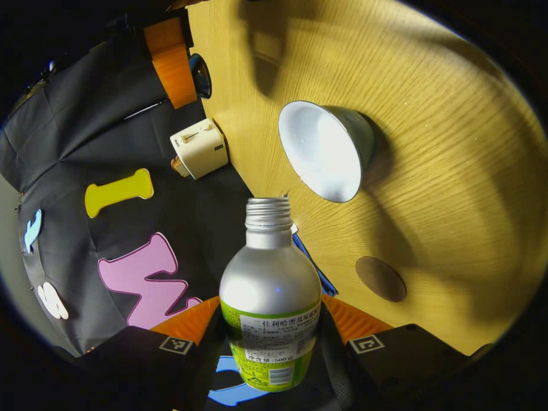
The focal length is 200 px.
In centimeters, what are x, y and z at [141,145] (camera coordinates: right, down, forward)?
(-47.6, -25.1, 53.8)

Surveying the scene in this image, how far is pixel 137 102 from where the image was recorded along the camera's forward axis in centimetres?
48.2

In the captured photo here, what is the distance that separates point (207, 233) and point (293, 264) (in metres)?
0.527

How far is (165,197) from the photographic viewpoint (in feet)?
1.939

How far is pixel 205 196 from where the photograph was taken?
613 mm

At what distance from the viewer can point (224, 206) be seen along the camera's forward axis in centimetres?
62.2

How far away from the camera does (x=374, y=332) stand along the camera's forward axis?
0.068 metres

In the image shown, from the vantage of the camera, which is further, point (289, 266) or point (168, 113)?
point (168, 113)

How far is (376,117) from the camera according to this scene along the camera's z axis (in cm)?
8.2

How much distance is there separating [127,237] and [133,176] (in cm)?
24.4

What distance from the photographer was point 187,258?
516 mm

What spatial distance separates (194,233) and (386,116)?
59.2 cm

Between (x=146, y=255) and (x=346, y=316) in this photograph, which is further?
(x=146, y=255)

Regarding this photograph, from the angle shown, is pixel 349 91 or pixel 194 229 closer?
pixel 349 91

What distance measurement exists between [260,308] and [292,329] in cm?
2.4

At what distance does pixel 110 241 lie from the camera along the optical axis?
47.0 cm

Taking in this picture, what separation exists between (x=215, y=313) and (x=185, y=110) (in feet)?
2.500

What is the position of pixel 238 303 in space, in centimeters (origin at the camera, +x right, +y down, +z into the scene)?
(-1.8, 5.8, 8.7)

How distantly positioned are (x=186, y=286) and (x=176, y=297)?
0.051 meters

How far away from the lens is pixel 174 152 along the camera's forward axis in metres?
0.609

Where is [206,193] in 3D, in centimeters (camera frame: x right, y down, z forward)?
(-22.7, -4.6, 61.7)
